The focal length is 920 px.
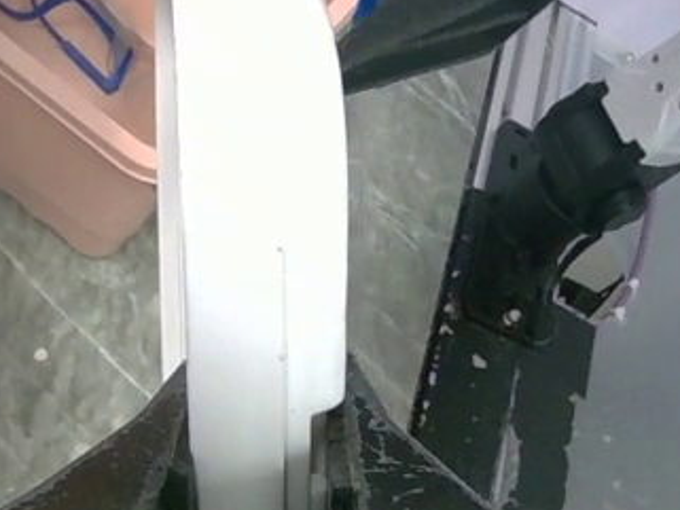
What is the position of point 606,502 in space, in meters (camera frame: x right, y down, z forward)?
(0.182, 0.169, 0.625)

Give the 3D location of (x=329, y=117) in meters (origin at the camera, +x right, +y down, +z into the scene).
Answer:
(-0.001, -0.016, 0.106)

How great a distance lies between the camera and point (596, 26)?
893 millimetres

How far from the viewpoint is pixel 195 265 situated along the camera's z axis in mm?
98

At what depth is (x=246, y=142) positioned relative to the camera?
101 mm

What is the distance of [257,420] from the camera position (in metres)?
0.10

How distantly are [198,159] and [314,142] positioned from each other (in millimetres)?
13

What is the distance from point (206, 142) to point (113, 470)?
1.42 inches

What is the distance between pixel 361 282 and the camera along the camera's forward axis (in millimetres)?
622

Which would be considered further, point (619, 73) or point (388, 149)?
point (388, 149)

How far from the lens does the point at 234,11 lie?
4.20 inches

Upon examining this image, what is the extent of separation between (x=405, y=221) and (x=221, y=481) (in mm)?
569

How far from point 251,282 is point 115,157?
330mm

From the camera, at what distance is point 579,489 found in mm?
620

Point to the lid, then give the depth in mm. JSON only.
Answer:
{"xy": [251, 170], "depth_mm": 100}

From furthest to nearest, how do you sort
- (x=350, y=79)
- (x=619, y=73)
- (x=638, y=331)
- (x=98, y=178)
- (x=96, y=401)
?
(x=638, y=331) → (x=619, y=73) → (x=96, y=401) → (x=98, y=178) → (x=350, y=79)

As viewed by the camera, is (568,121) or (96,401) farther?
(568,121)

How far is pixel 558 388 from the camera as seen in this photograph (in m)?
0.65
